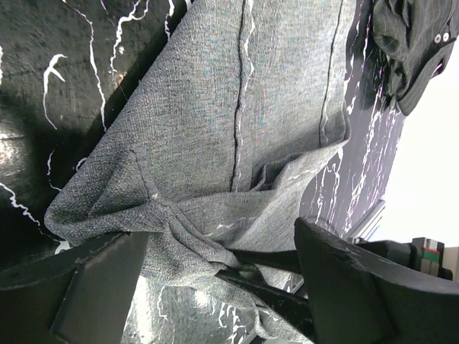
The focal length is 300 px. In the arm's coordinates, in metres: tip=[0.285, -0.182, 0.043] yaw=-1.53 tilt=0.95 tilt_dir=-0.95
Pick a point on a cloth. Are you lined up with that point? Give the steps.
Cloth: pixel (206, 163)
Going straight down, the gripper lands at: (178, 205)
Offset right in the picture: about 0.027 m
Offset up in the picture: about 0.018 m
Picture right, in the arm's axes = (cos(yaw), sin(yaw)) = (cos(-1.53), sin(-1.53)) = (0.041, -0.999)
Picture up, in the arm's axes = (-sin(yaw), cos(yaw)) = (0.999, 0.041)
Move = offset right * picture right + offset up * picture up = 0.027 * (0.041, -0.999) + 0.018 * (0.999, 0.041) = (0.019, -0.026) m
New position = tip + move = (0.285, -0.182) + (0.019, -0.026) = (0.304, -0.208) m
Length of the move = sqrt(0.019^2 + (-0.026)^2) = 0.032 m
Lined up (within 0.02 m)? 0.032 >= 0.02, so no
